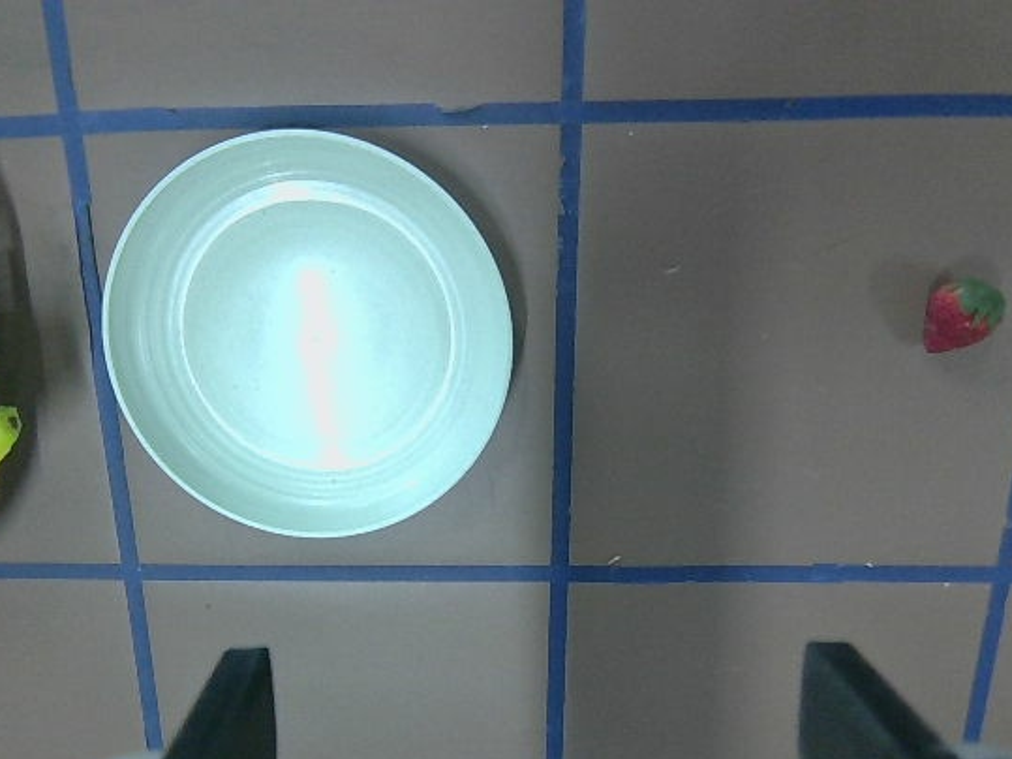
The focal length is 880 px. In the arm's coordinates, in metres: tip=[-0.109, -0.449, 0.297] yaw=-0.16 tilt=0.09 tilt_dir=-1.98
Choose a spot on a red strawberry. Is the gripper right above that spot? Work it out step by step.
Red strawberry: pixel (966, 309)
Spot straight below the gripper: (521, 354)
Gap right in the picture ≈ 0.204 m
Gap up in the picture ≈ 0.024 m
Picture right, in the arm's axes = (cos(yaw), sin(yaw)) = (cos(-0.16), sin(-0.16)) = (0.987, -0.159)
Picture up, in the arm's axes = (-sin(yaw), cos(yaw)) = (0.159, 0.987)
Move = gap right × picture right + gap up × picture up = 0.204 × (0.987, -0.159) + 0.024 × (0.159, 0.987) = (0.205, -0.009) m
New position = tip + move = (-0.109, -0.449) + (0.205, -0.009) = (0.096, -0.458) m
Distance to move = √(0.205² + (-0.009)²) = 0.205 m
Lined up (within 0.02 m)? 0.205 ≥ 0.02, so no
